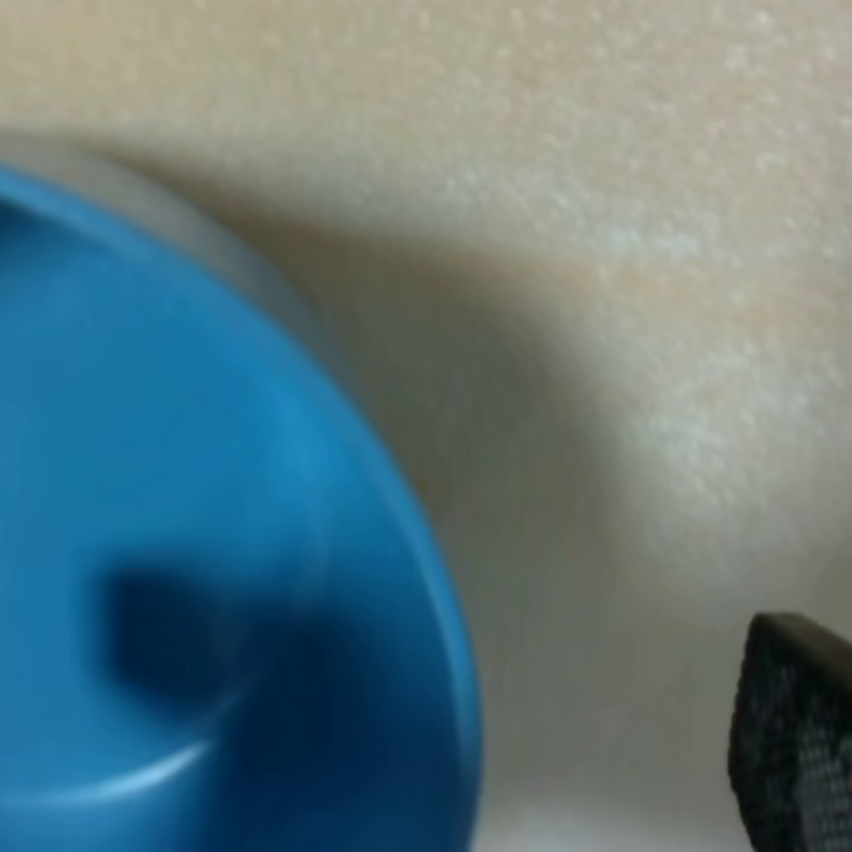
how far do my fingers have to go to hit the bowl at (57, 442), each way
(Unit: mm) Return JSON. Count right and down and forward as positive.
Answer:
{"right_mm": -35, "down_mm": -16, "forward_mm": 35}
